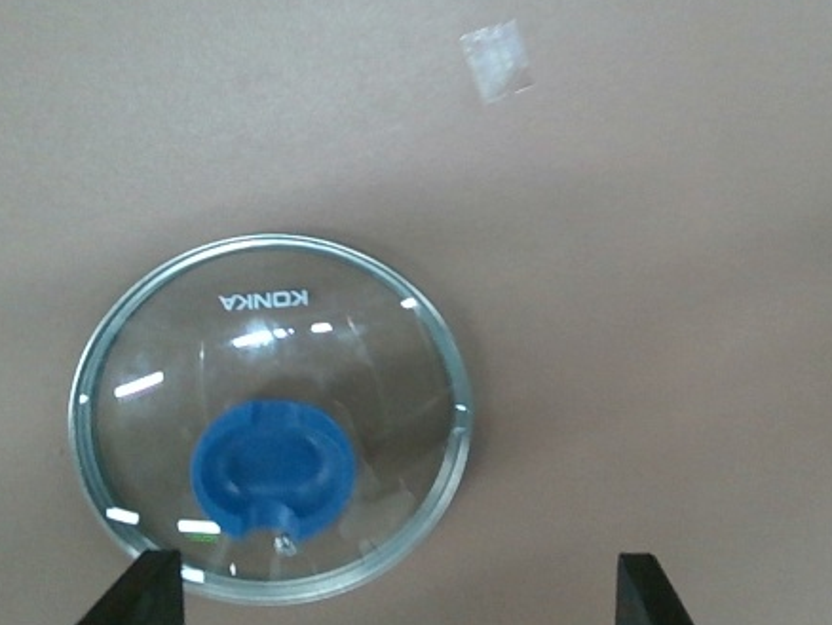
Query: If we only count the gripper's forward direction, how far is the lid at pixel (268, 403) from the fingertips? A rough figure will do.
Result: Around 13 cm.
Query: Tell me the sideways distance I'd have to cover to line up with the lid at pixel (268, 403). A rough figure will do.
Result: Left: 6 cm.
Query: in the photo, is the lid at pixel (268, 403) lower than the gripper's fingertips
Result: No.
